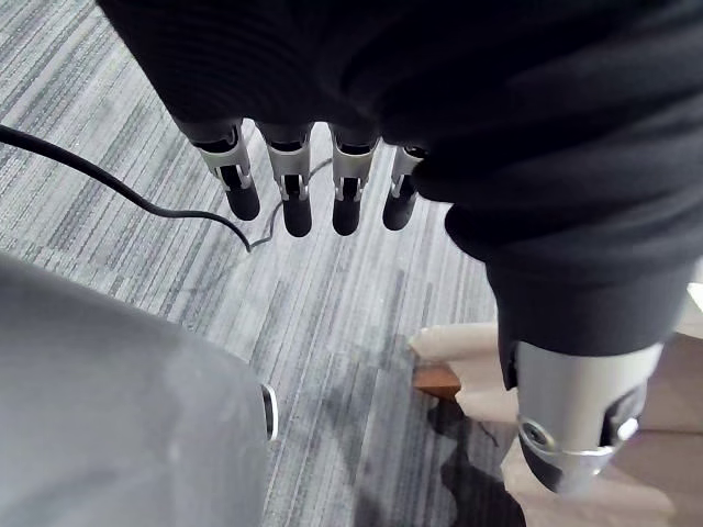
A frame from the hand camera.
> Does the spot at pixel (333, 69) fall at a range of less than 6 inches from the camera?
yes
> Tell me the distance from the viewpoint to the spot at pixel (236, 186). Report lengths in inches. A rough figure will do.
6 inches
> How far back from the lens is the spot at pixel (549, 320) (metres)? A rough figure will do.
0.07 metres
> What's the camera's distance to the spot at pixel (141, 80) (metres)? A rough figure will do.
0.57 metres
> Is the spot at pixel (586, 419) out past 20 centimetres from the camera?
no
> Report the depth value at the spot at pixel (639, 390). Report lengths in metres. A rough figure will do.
0.08 metres
